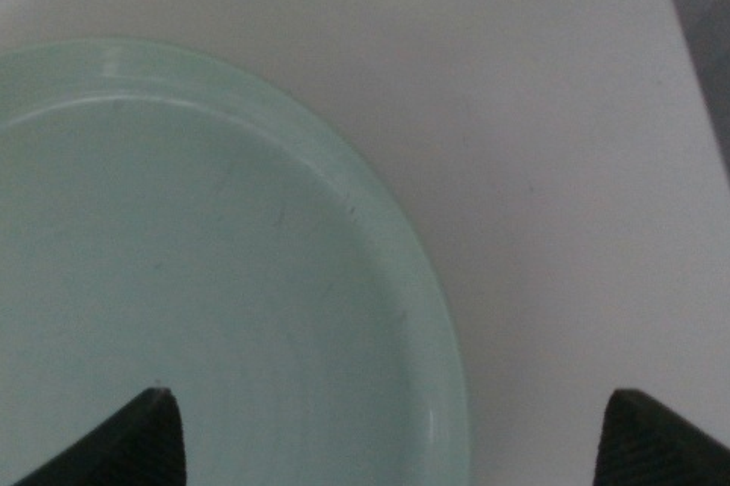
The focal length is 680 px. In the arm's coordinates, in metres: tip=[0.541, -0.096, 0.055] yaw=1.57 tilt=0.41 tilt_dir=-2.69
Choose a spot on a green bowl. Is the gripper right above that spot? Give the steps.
Green bowl: pixel (137, 233)
Where the gripper would land: (420, 389)
Error right in the image ≈ -0.075 m
Error up in the image ≈ 0.040 m
Image right, in the arm's axes = (cos(yaw), sin(yaw)) = (cos(1.57), sin(1.57)) = (0.001, 1.000)
Image up, in the arm's axes = (-sin(yaw), cos(yaw)) = (-1.000, 0.001)
Move = error right * image right + error up * image up = -0.075 * (0.001, 1.000) + 0.040 * (-1.000, 0.001) = (-0.040, -0.075) m
New position = tip + move = (0.541, -0.096) + (-0.040, -0.075) = (0.501, -0.171) m
Length of the move = sqrt((-0.040)^2 + (-0.075)^2) = 0.085 m
Lined up (within 0.02 m)? 0.085 >= 0.02, so no
